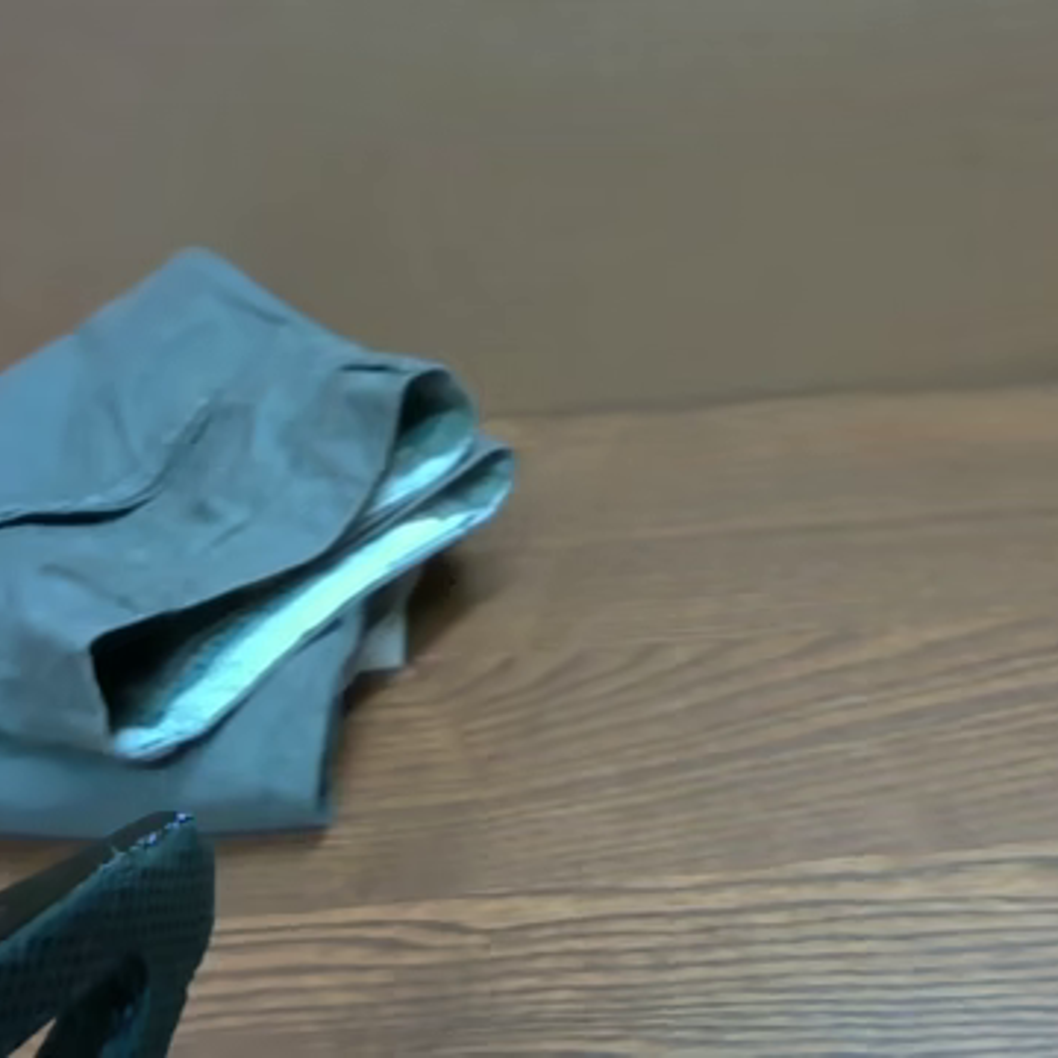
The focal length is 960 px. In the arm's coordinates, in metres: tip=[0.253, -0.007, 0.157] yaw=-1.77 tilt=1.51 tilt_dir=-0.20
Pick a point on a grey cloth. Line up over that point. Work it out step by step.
Grey cloth: at (63, 606)
Spot straight below the gripper: below the picture
Error right in the picture ≈ -0.188 m
Error up in the picture ≈ 0.175 m
Picture right, in the arm's axes = (cos(yaw), sin(yaw)) = (cos(-1.77), sin(-1.77)) = (-0.198, -0.980)
Picture up, in the arm's axes = (-sin(yaw), cos(yaw)) = (0.980, -0.198)
Move = error right · picture right + error up · picture up = -0.188 · (-0.198, -0.980) + 0.175 · (0.980, -0.198) = (0.209, 0.150) m
Target = tip + move = (0.253, -0.007) + (0.209, 0.150) = (0.462, 0.143) m
Distance to move = √(0.209² + 0.150²) = 0.257 m
Lined up before the move (within 0.02 m)? 0.257 ≥ 0.02, so no
